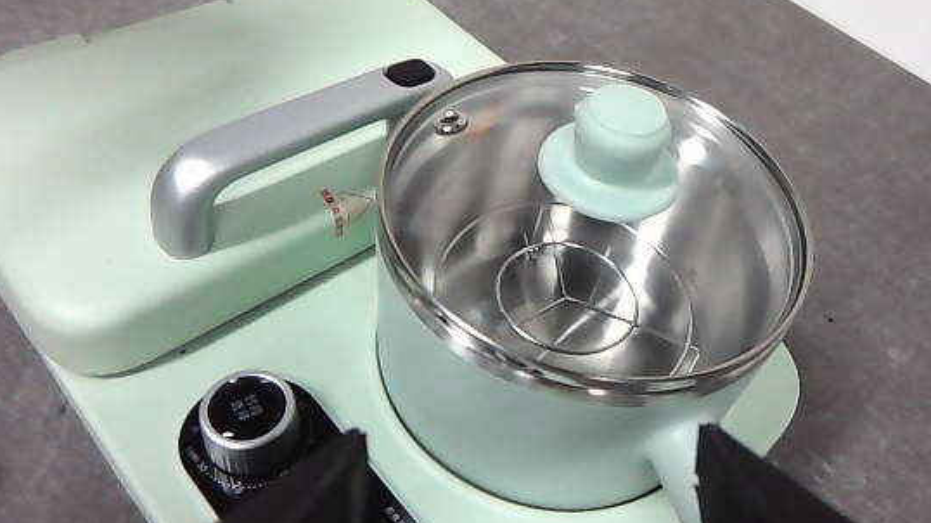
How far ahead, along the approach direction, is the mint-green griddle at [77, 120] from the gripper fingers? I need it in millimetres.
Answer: 234 mm
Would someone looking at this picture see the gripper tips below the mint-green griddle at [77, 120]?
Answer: Yes
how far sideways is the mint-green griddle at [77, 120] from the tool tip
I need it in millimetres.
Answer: Left 196 mm
